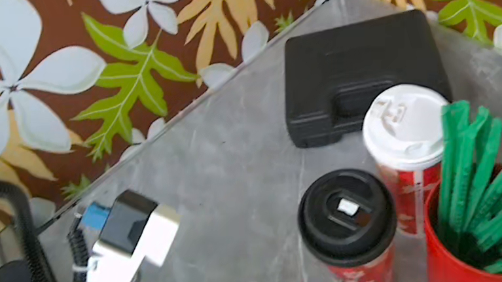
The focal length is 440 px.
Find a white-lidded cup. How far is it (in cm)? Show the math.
Pixel: (405, 114)
Opposite edges: (371, 155), (440, 162)
Span in pixels = sqrt((440 - 371)^2 + (162 - 155)^2) = 69 px
Actual span ≈ 6.3 cm
Depth = focal length * actual span / span in pixels = 440 * 6.3 / 69 = 40.2 cm
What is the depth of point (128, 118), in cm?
79.2
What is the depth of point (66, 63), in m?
0.675
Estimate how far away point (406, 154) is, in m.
0.412
